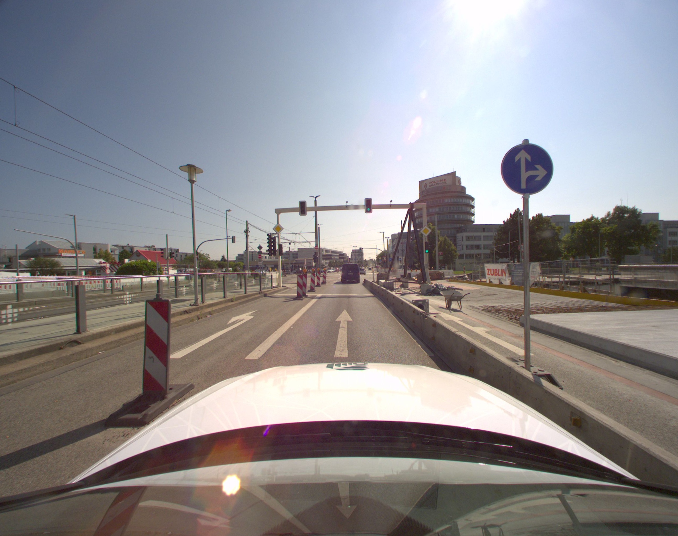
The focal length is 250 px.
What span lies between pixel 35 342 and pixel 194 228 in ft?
15.8

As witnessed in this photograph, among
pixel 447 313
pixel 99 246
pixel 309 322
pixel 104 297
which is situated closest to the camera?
pixel 309 322

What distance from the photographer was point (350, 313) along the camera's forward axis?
831 centimetres

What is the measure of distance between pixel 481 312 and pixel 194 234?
1003 centimetres

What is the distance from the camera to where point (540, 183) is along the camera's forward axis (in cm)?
298

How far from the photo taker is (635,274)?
373 inches

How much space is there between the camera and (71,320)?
19.6 feet

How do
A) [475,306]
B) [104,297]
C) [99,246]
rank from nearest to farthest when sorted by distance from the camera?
[475,306] → [104,297] → [99,246]

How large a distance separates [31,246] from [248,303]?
10896 centimetres

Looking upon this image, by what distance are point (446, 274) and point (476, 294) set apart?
24957 millimetres

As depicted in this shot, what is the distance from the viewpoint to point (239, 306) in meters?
9.98

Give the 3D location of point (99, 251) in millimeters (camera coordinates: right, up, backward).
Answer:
(-72815, 4267, -75569)

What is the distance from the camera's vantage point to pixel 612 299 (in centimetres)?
957

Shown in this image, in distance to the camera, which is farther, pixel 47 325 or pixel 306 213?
pixel 306 213

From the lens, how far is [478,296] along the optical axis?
508 inches

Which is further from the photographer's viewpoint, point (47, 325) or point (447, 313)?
point (447, 313)

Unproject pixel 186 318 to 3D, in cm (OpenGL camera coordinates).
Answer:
(-439, -143, -711)

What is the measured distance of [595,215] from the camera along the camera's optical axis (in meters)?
71.3

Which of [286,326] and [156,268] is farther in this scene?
[156,268]

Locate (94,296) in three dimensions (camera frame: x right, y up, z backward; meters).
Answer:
(-12.97, -1.53, -13.21)

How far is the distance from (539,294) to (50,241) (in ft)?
376

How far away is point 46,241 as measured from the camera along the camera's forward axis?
73.7m

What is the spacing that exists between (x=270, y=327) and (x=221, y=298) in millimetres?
4820
